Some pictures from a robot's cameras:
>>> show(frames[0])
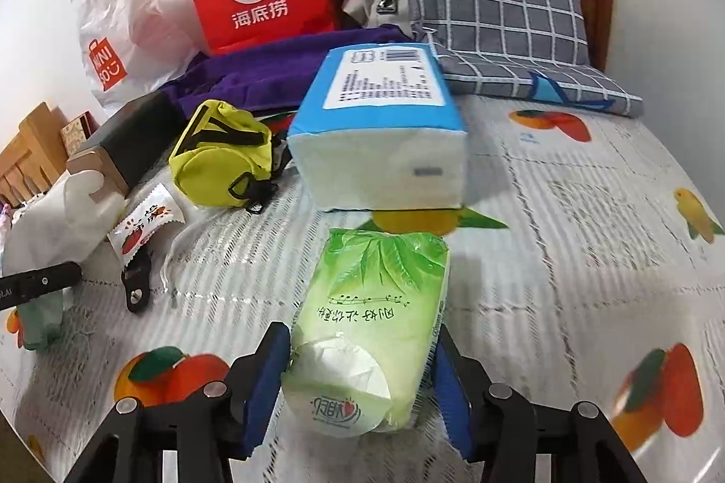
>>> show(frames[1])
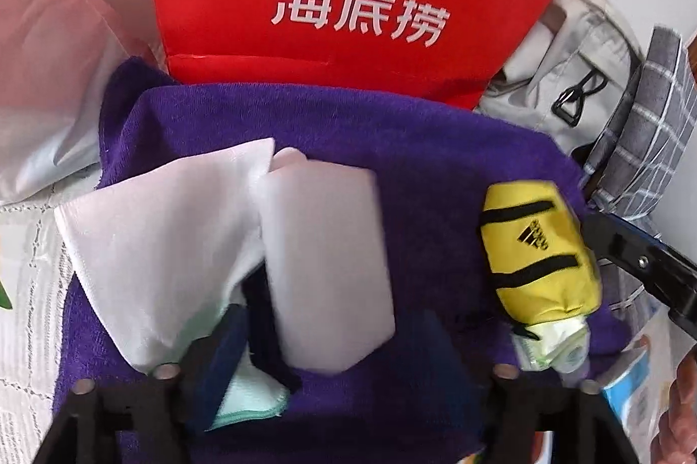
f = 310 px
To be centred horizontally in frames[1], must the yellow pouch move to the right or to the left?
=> Left.
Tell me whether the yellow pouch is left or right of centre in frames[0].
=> Left.
